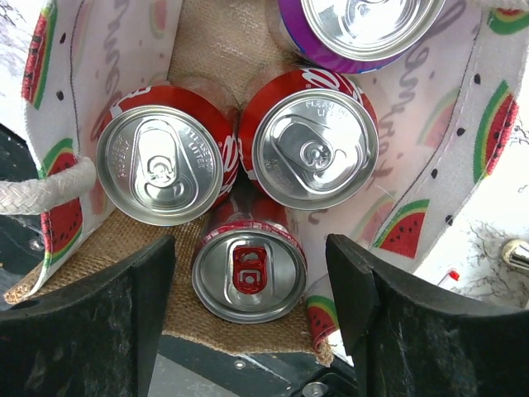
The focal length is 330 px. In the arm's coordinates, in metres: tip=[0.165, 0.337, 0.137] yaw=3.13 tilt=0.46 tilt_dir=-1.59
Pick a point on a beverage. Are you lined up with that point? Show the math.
Beverage: at (250, 265)
Going straight down, the gripper lands at: (251, 239)
Offset right in the image ~ 0.000 m
Offset up in the image ~ -0.005 m
Image right, in the arm's axes = (cos(yaw), sin(yaw)) = (cos(3.13), sin(3.13)) = (-1.000, 0.012)
Image up, in the arm's axes = (-sin(yaw), cos(yaw)) = (-0.012, -1.000)
Move = offset right * image right + offset up * image up = 0.000 * (-1.000, 0.012) + (-0.005) * (-0.012, -1.000) = (0.000, 0.005) m
New position = tip + move = (0.165, 0.337) + (0.000, 0.005) = (0.165, 0.342) m
Distance to move = sqrt(0.000**2 + 0.005**2) = 0.005 m
Lined up (within 0.02 m)? 0.005 < 0.02, so yes
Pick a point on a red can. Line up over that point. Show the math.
Red can: at (309, 136)
Going straight down, the gripper lands at: (251, 239)
Offset right in the image ~ 0.024 m
Offset up in the image ~ 0.046 m
Image right, in the arm's axes = (cos(yaw), sin(yaw)) = (cos(3.13), sin(3.13)) = (-1.000, 0.012)
Image up, in the arm's axes = (-sin(yaw), cos(yaw)) = (-0.012, -1.000)
Move = offset right * image right + offset up * image up = 0.024 * (-1.000, 0.012) + 0.046 * (-0.012, -1.000) = (-0.025, -0.046) m
New position = tip + move = (0.165, 0.337) + (-0.025, -0.046) = (0.140, 0.291) m
Distance to move = sqrt((-0.025)**2 + (-0.046)**2) = 0.052 m
Lined up before the move (within 0.02 m)? 0.052 >= 0.02, so no
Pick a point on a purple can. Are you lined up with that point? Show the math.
Purple can: at (345, 36)
Going straight down, the gripper lands at: (251, 239)
Offset right in the image ~ 0.036 m
Offset up in the image ~ 0.083 m
Image right, in the arm's axes = (cos(yaw), sin(yaw)) = (cos(3.13), sin(3.13)) = (-1.000, 0.012)
Image up, in the arm's axes = (-sin(yaw), cos(yaw)) = (-0.012, -1.000)
Move = offset right * image right + offset up * image up = 0.036 * (-1.000, 0.012) + 0.083 * (-0.012, -1.000) = (-0.037, -0.083) m
New position = tip + move = (0.165, 0.337) + (-0.037, -0.083) = (0.128, 0.254) m
Distance to move = sqrt((-0.037)**2 + (-0.083)**2) = 0.091 m
Lined up (within 0.02 m)? 0.091 >= 0.02, so no
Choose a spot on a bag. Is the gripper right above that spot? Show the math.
Bag: at (443, 101)
Going straight down, the gripper lands at: (251, 239)
Offset right in the image ~ 0.078 m
Offset up in the image ~ 0.061 m
Image right, in the arm's axes = (cos(yaw), sin(yaw)) = (cos(3.13), sin(3.13)) = (-1.000, 0.012)
Image up, in the arm's axes = (-sin(yaw), cos(yaw)) = (-0.012, -1.000)
Move = offset right * image right + offset up * image up = 0.078 * (-1.000, 0.012) + 0.061 * (-0.012, -1.000) = (-0.079, -0.060) m
New position = tip + move = (0.165, 0.337) + (-0.079, -0.060) = (0.086, 0.277) m
Distance to move = sqrt((-0.079)**2 + (-0.060)**2) = 0.099 m
Lined up (within 0.02 m)? 0.099 >= 0.02, so no
